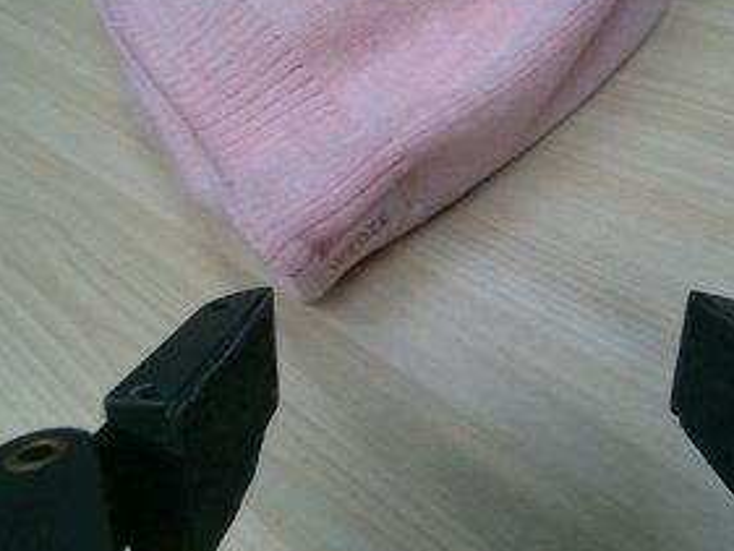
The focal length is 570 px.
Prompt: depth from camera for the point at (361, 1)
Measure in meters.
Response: 0.175 m, roughly.

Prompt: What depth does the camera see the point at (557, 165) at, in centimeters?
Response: Depth: 15.9 cm.

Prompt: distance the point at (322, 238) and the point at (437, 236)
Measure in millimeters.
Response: That's roughly 36 mm.

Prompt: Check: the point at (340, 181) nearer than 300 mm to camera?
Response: yes

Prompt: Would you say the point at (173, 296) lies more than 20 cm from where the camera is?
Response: no

